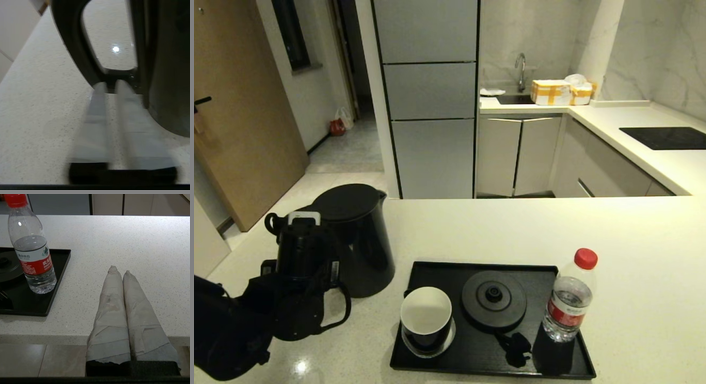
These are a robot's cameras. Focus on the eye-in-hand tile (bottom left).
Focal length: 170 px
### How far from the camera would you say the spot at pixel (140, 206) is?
The camera sees the spot at pixel (140, 206) at a depth of 73.3 inches.

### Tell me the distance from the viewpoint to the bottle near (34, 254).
The distance between the lens and the bottle near (34, 254) is 13.4 inches.

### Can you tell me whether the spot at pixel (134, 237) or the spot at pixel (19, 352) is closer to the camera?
When the spot at pixel (134, 237) and the spot at pixel (19, 352) are compared by distance to the camera, the closer is the spot at pixel (134, 237).

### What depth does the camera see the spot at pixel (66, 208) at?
From the viewpoint of this photo, the spot at pixel (66, 208) is 73.4 inches away.

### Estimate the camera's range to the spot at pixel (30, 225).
In this image, the depth of the spot at pixel (30, 225) is roughly 12.5 inches.

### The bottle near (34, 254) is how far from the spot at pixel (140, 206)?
In the real scene, the spot at pixel (140, 206) and the bottle near (34, 254) are separated by 72.9 inches, point to point.

